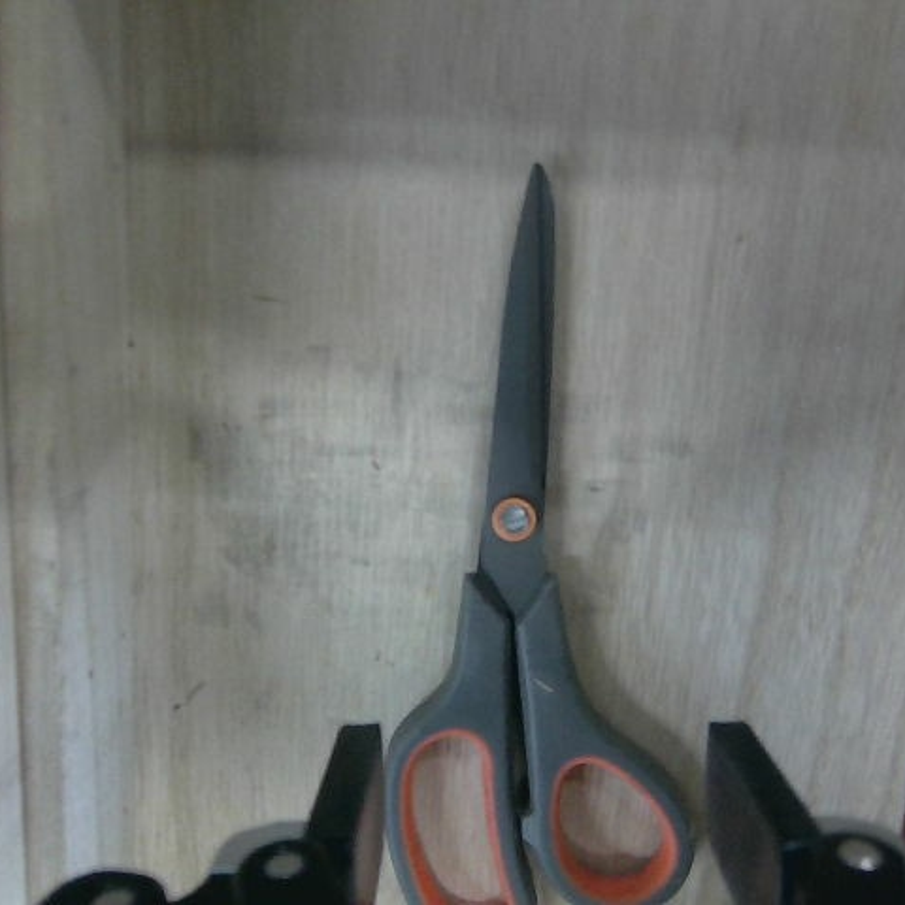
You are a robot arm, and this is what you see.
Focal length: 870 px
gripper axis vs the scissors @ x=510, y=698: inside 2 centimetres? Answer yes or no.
Yes
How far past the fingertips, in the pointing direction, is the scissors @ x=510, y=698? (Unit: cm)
5.6 centimetres
